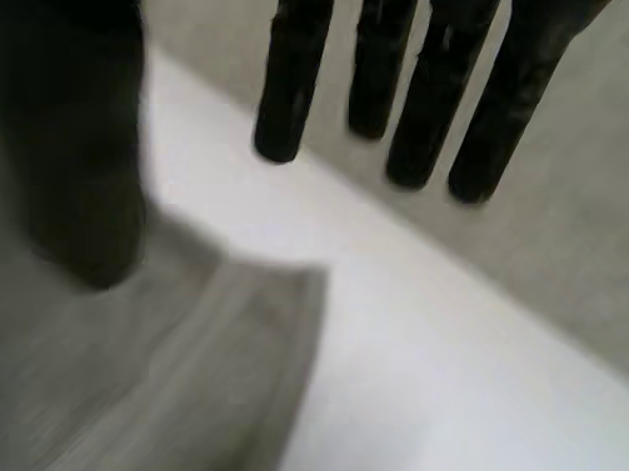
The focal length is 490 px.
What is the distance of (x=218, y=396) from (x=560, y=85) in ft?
1.85

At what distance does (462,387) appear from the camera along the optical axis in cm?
45.2

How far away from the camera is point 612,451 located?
485 millimetres

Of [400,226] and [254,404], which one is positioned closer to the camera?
[254,404]

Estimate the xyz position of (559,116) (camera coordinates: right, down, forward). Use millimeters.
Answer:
(310, -150, 628)

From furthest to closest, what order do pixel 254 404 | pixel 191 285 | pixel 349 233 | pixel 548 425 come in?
pixel 349 233, pixel 548 425, pixel 191 285, pixel 254 404

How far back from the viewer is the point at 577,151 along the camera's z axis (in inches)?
24.56

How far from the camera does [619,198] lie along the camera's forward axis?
23.93 inches

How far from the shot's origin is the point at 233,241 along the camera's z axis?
20.65 inches

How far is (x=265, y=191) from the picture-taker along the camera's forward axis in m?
0.65

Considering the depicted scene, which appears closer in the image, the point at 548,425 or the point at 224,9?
the point at 548,425

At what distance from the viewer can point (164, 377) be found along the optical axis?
0.987ft

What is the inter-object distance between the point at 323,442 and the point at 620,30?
22.65 inches

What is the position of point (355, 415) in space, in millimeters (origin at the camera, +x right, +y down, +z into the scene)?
(30, 132, 360)

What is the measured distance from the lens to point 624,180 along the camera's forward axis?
23.73 inches

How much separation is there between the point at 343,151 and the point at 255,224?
11.21 inches

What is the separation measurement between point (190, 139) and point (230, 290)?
359 millimetres

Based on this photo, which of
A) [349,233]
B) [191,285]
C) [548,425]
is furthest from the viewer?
[349,233]

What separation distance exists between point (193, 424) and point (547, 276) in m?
0.55

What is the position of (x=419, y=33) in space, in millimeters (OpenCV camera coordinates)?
(147, -284, 694)

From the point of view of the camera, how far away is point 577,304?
25.72 inches

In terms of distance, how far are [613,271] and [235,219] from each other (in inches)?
18.73
